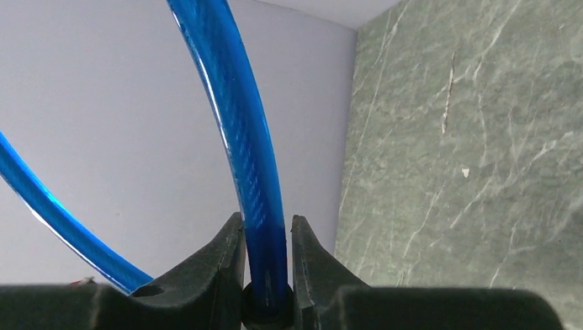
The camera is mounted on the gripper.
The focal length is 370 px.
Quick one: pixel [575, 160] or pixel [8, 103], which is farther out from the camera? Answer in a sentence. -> That would be pixel [8, 103].
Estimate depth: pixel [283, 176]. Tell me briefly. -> About 72.6 cm from the camera.
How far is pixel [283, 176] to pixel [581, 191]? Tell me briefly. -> roughly 49.4 cm
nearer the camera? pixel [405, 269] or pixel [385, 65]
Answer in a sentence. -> I'd say pixel [405, 269].
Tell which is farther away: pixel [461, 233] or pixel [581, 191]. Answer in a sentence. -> Pixel [461, 233] is deeper.
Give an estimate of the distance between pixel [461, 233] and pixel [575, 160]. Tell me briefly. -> Roughly 14.7 cm.
